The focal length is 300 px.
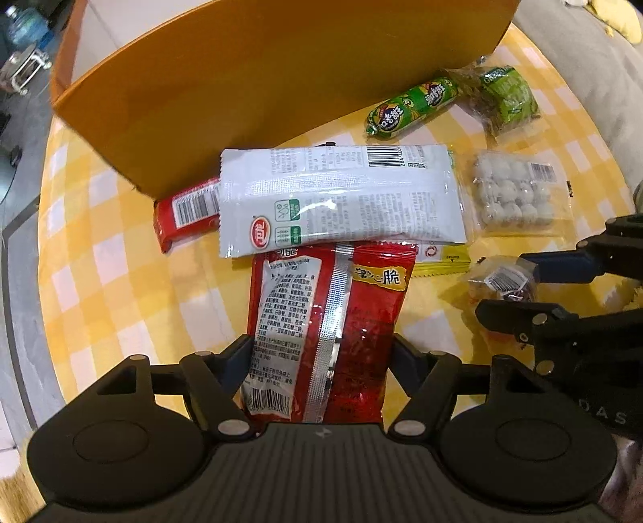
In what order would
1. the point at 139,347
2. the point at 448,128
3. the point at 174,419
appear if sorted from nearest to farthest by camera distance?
1. the point at 174,419
2. the point at 139,347
3. the point at 448,128

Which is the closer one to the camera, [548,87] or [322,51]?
[322,51]

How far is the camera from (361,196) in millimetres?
151

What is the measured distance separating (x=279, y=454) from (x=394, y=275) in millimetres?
112

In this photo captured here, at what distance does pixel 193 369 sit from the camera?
0.087 m

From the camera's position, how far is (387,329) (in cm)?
13.7

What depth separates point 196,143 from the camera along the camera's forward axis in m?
0.140

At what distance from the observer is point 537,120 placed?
0.628 feet

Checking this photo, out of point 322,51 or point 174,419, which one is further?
point 322,51

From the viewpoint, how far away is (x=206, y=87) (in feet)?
0.358

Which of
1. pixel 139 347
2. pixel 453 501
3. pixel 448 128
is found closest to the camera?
pixel 453 501

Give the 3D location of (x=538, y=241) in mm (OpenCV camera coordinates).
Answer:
(154, -20, 173)

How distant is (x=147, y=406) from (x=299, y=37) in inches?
5.95

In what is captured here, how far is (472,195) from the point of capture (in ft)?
0.583

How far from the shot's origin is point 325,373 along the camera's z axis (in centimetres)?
12.6

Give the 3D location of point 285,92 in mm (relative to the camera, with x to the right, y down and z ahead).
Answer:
(-20, -94, 139)

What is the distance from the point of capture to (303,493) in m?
0.041

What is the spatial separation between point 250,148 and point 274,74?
5.6cm

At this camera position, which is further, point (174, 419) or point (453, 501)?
point (174, 419)

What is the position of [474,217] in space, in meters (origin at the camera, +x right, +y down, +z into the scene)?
(0.098, -0.034, 0.176)

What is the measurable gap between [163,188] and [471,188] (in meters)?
0.196

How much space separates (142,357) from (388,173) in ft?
0.471

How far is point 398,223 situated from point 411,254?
0.059 ft
